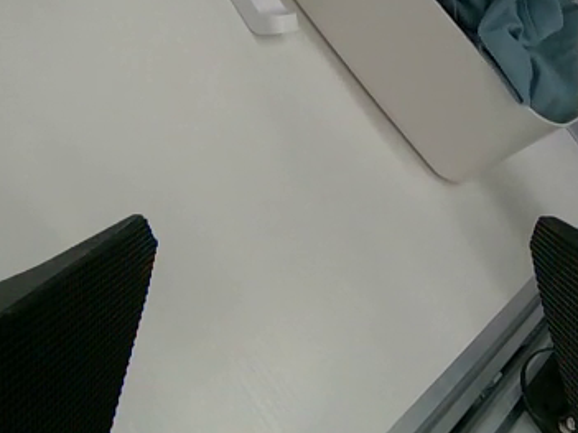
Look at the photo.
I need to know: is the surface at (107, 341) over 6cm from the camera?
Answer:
yes
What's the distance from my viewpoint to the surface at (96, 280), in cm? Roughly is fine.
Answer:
12cm
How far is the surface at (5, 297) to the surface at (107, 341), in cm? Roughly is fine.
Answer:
3cm
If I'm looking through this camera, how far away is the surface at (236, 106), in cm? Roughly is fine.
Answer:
47cm
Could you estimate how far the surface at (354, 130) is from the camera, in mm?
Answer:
516mm
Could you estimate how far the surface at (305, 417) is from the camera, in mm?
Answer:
385mm
